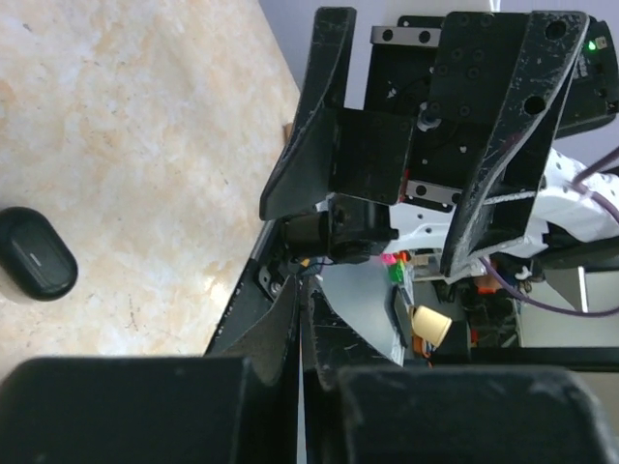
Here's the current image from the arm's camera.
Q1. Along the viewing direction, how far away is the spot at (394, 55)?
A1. about 23.2 centimeters

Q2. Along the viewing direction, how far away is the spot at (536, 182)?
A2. about 19.1 centimeters

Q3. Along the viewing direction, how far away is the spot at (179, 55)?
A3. about 44.4 centimeters

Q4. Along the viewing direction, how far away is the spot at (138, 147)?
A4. about 37.8 centimeters

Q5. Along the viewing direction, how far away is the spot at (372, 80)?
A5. about 24.1 centimeters

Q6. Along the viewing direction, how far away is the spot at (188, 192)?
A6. about 42.9 centimeters

